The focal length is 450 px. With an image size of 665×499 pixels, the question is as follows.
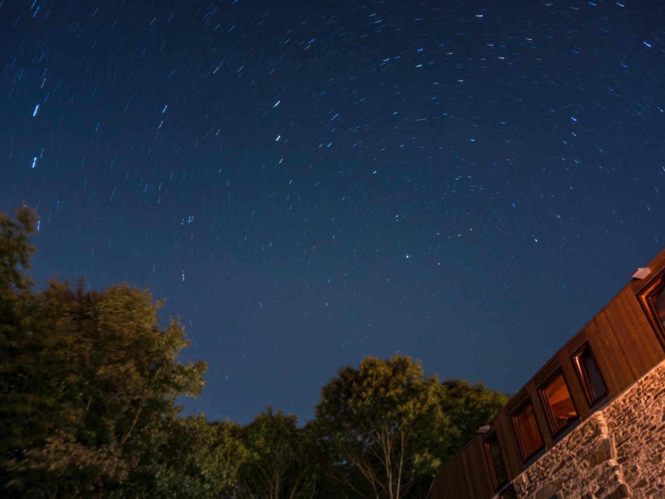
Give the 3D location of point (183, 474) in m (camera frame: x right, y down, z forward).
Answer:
(-5.00, 7.55, 14.98)

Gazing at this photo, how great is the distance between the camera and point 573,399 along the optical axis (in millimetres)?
11186

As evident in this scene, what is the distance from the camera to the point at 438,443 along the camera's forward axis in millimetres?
21363

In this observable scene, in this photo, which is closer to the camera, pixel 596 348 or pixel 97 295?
pixel 596 348

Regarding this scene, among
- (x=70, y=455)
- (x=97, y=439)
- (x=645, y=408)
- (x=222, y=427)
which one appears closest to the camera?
(x=645, y=408)

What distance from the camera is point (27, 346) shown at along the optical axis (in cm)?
1235

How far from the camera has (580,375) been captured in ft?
36.4

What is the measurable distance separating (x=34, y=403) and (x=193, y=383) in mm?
4578

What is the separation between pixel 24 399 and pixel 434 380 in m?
16.7

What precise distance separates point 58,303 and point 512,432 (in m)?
15.1

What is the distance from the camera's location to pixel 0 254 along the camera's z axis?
11.6m

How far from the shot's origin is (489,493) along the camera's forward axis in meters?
14.3

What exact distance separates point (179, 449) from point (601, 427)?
1282cm

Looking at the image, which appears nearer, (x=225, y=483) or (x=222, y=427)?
(x=225, y=483)

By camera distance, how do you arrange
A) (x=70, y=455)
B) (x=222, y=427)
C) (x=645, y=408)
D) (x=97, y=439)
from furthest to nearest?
(x=222, y=427) → (x=97, y=439) → (x=70, y=455) → (x=645, y=408)

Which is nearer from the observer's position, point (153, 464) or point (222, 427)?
point (153, 464)

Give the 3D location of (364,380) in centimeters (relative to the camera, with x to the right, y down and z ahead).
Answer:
(154, 630, 2158)

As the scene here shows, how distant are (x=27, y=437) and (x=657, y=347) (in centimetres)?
1534

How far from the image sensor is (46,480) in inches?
498

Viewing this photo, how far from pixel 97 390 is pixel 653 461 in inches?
567

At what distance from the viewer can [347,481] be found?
23.7 m

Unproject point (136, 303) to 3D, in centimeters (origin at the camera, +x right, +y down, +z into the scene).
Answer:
(-668, 185, 1521)

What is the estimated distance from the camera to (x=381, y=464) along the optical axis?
2373 cm
